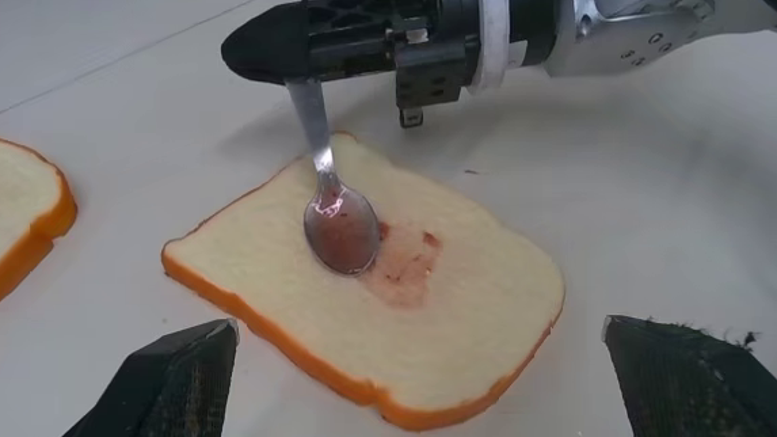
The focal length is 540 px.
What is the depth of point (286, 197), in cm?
25.6
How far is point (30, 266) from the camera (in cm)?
23.0
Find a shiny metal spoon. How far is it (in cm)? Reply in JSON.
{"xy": [336, 217], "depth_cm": 22.3}
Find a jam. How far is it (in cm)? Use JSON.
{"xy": [403, 261], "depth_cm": 23.0}
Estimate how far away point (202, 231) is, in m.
0.240
